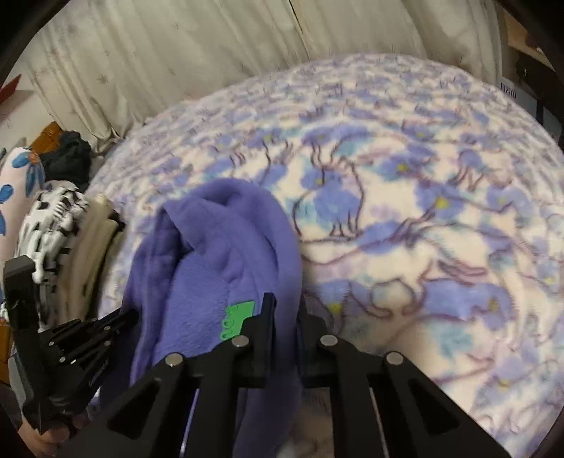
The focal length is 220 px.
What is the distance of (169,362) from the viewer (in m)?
0.061

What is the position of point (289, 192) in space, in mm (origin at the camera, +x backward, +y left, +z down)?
(-222, -7, -53)

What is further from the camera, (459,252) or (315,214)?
(315,214)

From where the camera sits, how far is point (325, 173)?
0.729 ft

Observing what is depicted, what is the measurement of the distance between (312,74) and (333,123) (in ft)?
1.169

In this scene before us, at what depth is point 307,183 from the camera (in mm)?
221

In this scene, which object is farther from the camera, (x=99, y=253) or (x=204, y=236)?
(x=99, y=253)

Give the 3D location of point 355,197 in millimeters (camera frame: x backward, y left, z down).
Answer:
(-196, -70, -43)

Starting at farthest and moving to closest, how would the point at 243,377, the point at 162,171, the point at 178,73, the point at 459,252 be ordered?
the point at 178,73, the point at 162,171, the point at 459,252, the point at 243,377

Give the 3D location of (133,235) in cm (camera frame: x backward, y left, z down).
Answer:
(-27.6, 23.2, -1.0)

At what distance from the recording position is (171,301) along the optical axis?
0.167 meters

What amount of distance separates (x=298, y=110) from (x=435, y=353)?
379 mm

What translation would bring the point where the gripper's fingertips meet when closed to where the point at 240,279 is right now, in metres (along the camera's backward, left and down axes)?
(-0.030, 0.033, -0.008)

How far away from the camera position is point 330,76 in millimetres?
416

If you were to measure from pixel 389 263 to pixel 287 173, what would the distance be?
0.489 feet

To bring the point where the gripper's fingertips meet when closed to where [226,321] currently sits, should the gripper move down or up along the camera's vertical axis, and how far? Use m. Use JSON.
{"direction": "down", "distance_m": 0.021}

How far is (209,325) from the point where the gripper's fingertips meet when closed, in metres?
0.066

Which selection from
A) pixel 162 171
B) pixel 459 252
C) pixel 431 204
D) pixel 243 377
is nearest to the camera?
pixel 243 377

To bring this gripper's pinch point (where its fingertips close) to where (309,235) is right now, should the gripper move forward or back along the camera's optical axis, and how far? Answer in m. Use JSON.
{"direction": "forward", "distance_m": 0.058}

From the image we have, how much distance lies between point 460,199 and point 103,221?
49.6cm

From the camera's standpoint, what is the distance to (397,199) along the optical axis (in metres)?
0.180

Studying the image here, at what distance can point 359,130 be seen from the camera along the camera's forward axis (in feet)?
0.804

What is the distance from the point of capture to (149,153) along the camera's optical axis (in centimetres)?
45.7

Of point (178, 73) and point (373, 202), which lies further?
point (178, 73)

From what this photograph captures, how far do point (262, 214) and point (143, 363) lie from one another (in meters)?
0.167

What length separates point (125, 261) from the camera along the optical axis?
0.253 metres

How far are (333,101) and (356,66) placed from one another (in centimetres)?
30.2
